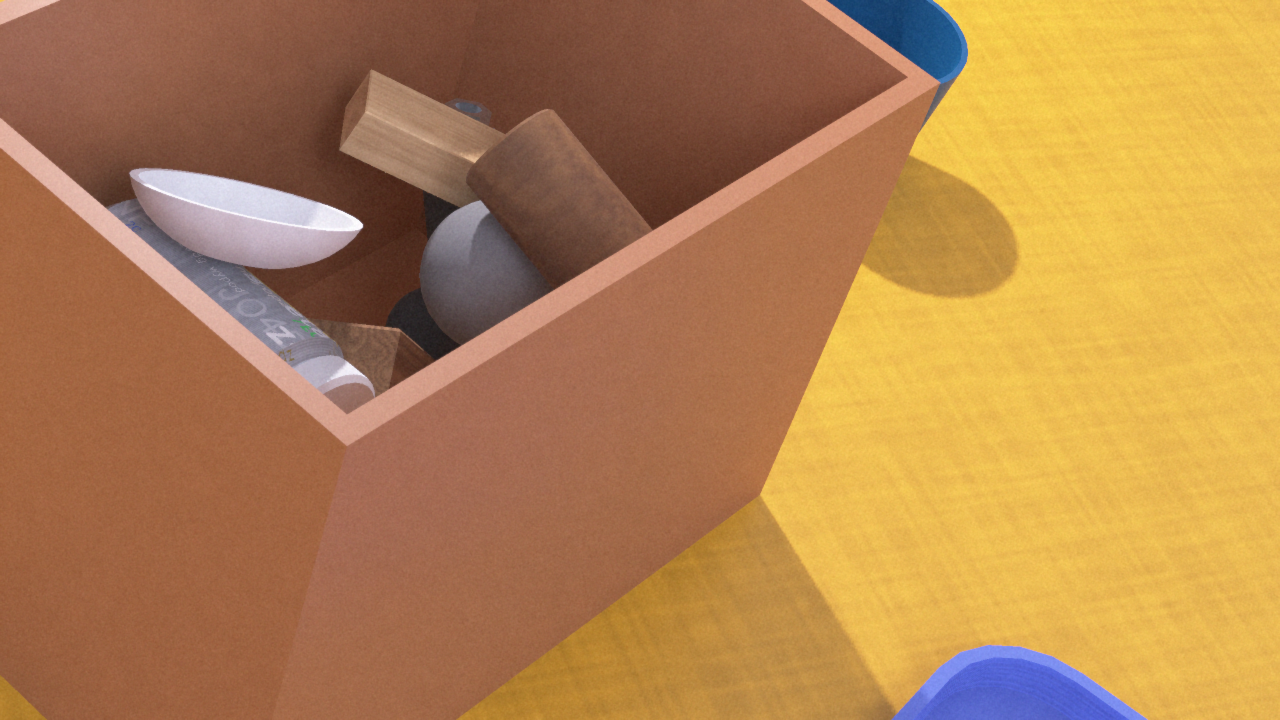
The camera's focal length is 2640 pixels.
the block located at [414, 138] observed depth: 0.960 m
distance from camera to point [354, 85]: 1.017 m
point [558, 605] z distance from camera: 0.966 m
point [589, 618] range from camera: 1.005 m
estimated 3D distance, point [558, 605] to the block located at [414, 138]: 0.178 m
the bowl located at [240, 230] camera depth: 0.851 m
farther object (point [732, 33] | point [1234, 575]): point [1234, 575]
